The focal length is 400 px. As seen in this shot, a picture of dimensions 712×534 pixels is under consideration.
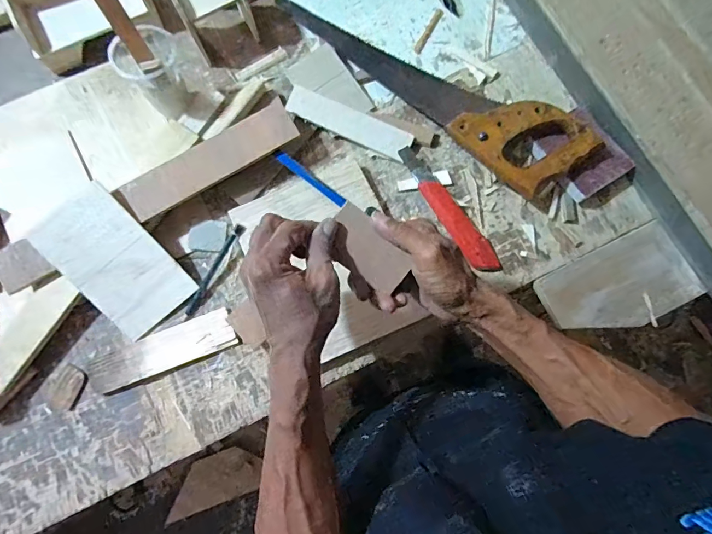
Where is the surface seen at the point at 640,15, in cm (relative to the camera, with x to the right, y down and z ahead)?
(37.8, -33.5, 53.2)

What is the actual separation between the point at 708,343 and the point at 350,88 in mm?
1401

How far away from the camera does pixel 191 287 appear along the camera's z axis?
1.548 ft

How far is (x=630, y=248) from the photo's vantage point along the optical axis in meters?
0.489

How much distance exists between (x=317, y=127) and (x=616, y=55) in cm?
40.1

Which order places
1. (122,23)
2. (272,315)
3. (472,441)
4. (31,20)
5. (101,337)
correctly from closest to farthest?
(272,315), (472,441), (122,23), (101,337), (31,20)

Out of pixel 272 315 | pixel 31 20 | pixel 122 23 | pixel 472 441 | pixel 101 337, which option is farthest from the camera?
pixel 31 20

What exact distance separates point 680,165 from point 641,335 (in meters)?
1.013

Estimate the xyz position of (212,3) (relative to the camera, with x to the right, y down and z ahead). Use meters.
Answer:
(-0.177, -0.325, 0.493)

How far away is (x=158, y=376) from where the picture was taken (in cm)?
46.3

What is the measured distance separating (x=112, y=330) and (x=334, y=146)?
1.159 ft

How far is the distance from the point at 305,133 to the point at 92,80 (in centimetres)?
31.1

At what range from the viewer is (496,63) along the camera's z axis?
1.781 feet

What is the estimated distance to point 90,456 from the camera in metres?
0.451

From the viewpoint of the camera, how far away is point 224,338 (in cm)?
46.4

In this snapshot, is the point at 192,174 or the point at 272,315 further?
the point at 192,174

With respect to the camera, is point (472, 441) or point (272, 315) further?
point (472, 441)

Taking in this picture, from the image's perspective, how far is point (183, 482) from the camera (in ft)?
4.111

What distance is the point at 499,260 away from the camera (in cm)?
48.5

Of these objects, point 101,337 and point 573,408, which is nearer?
point 573,408

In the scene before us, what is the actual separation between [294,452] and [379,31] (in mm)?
542

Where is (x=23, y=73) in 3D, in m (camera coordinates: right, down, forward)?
(-0.467, -0.272, 0.562)

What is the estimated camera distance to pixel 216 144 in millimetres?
461
